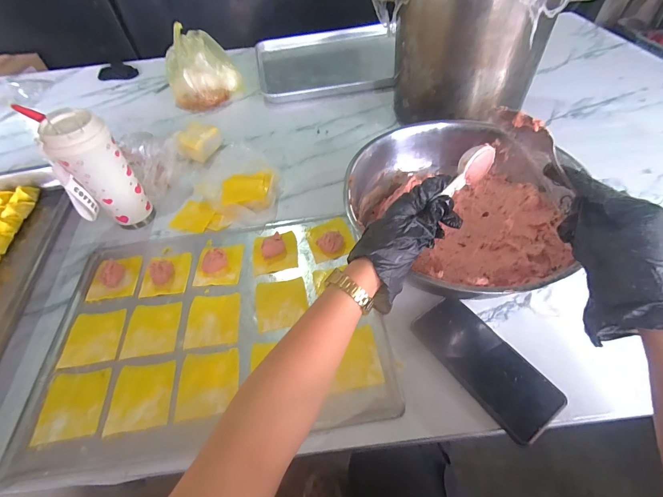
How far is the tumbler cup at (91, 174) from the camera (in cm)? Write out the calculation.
Edges: (11, 105), (151, 219)
Physical size ≈ 30.5 cm
Size in pixels = √((151 - 11)² + (219 - 105)²) = 181 px
Focal length ≈ 320 px
Depth = focal length · physical size / size in pixels = 320 · 30.5 / 181 = 53.9 cm
